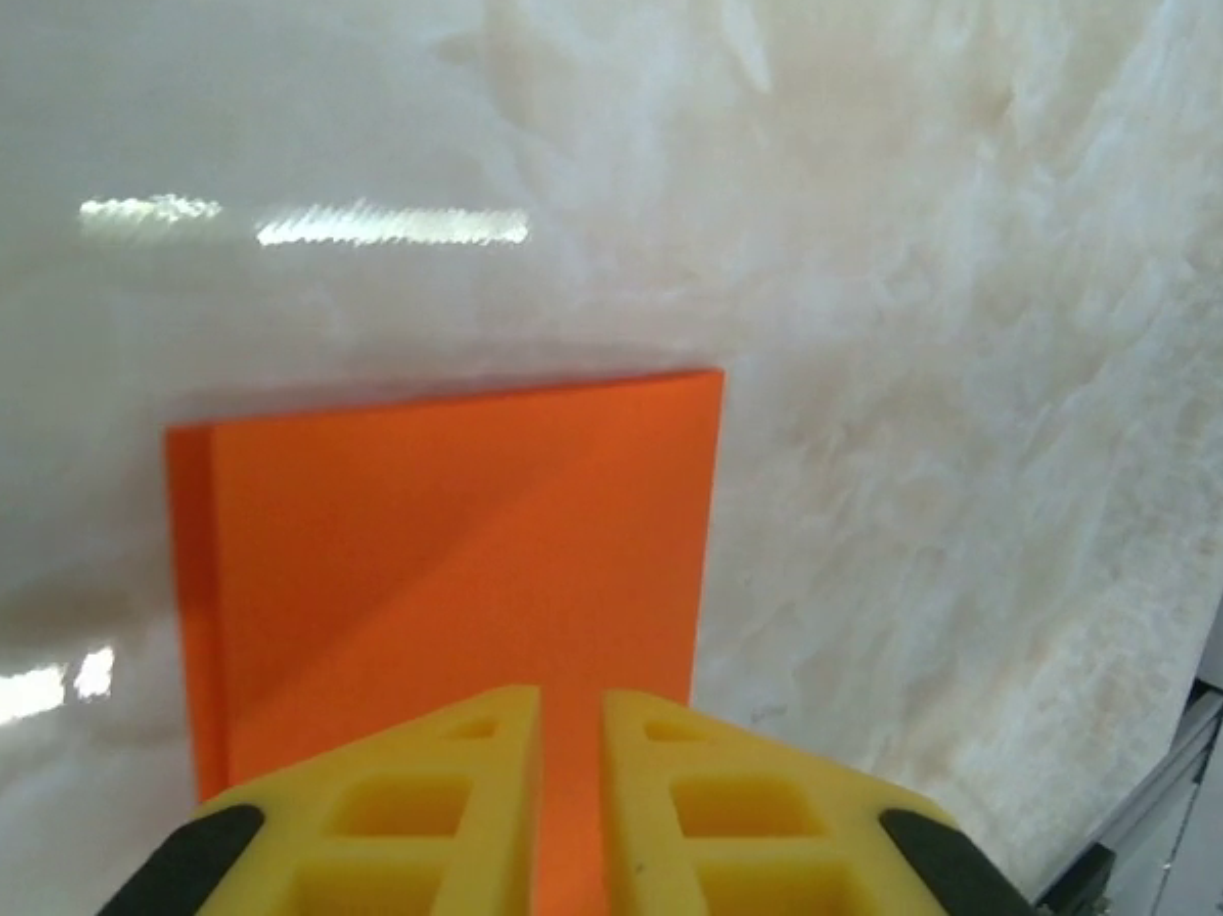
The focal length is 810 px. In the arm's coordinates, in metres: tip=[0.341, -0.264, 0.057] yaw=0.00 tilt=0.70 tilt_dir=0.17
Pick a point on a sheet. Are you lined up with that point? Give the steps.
Sheet: pixel (457, 548)
Going straight down, the gripper lands at: (421, 599)
Offset right in the image: about 0.007 m
Offset up in the image: about 0.007 m
Image right, in the arm's axes = (cos(yaw), sin(yaw)) = (cos(0.00), sin(0.00)) = (1.000, 0.000)
Image up, in the arm's axes = (-sin(yaw), cos(yaw)) = (0.000, 1.000)
Move = offset right * image right + offset up * image up = 0.007 * (1.000, 0.000) + 0.007 * (0.000, 1.000) = (0.007, 0.007) m
Goal = tip + move = (0.341, -0.264) + (0.007, 0.007) = (0.348, -0.257) m
Distance to move = sqrt(0.007^2 + 0.007^2) = 0.010 m
Lined up (within 0.02 m)? 0.010 < 0.02, so yes
